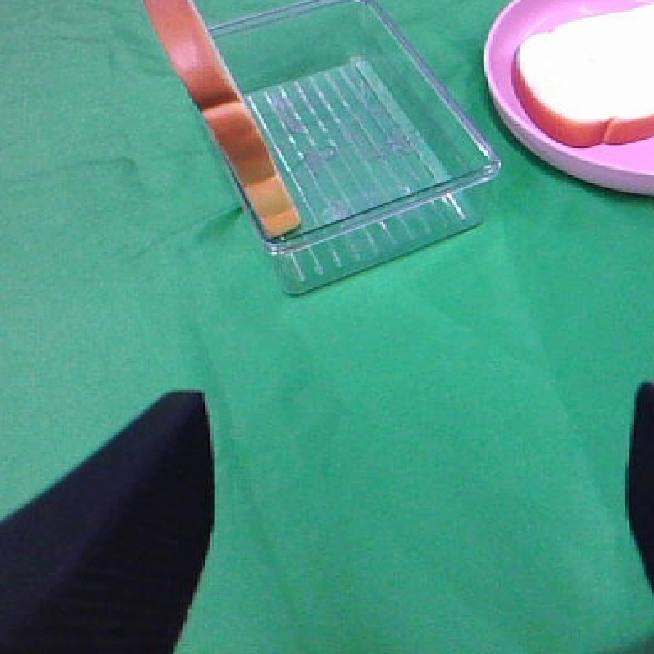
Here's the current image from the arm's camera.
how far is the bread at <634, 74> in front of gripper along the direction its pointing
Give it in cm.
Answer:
41.6 centimeters
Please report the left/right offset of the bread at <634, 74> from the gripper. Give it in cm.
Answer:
right: 14.2 centimeters
